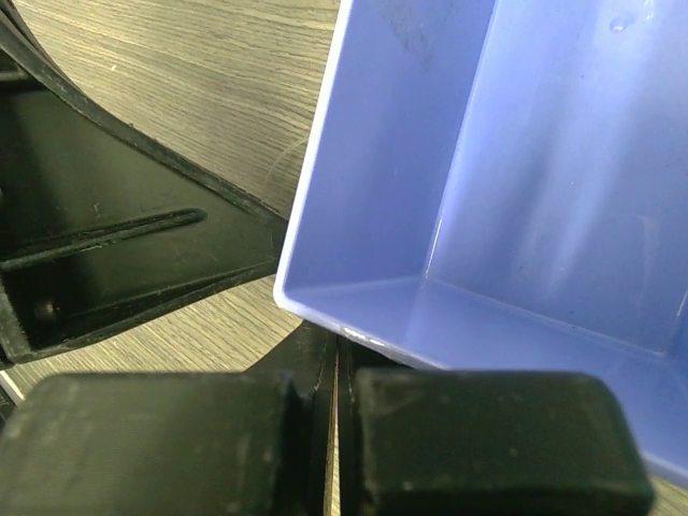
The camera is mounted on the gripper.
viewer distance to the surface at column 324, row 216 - 8.3 centimetres
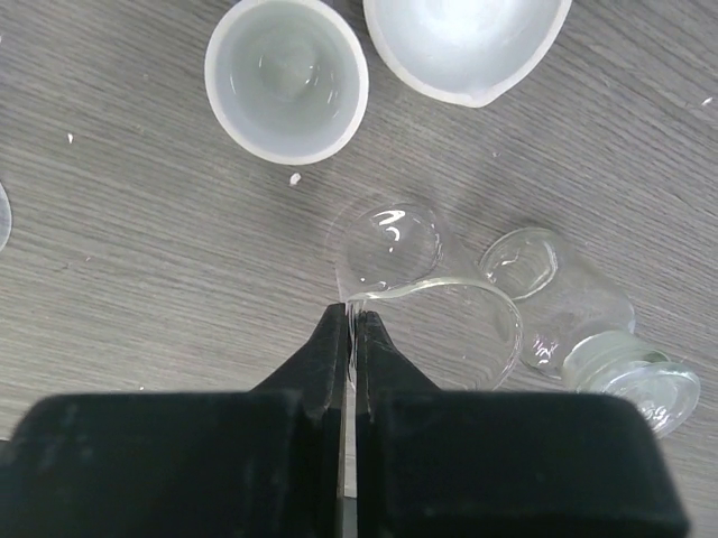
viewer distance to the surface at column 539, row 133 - 17.8 centimetres
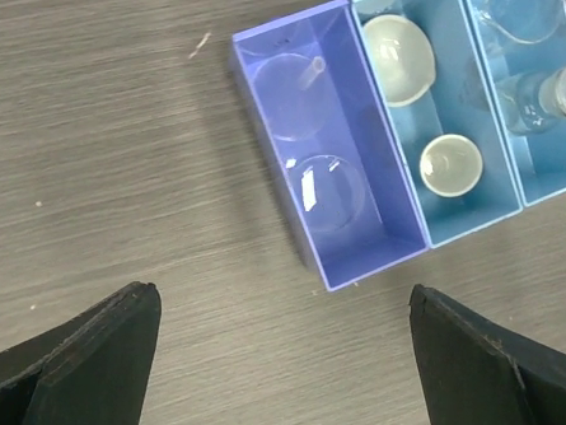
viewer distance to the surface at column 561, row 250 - 42.6 centimetres
